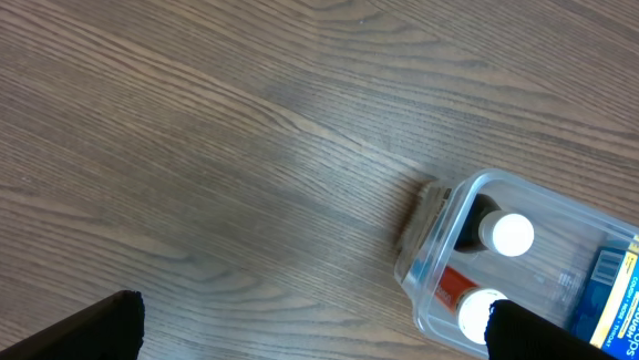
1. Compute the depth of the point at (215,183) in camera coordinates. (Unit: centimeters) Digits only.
33.6
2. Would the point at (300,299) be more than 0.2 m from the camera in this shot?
Yes.
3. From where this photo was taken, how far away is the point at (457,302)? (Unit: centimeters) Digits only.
22.5
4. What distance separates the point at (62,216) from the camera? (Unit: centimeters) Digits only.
32.3
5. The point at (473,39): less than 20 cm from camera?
No.
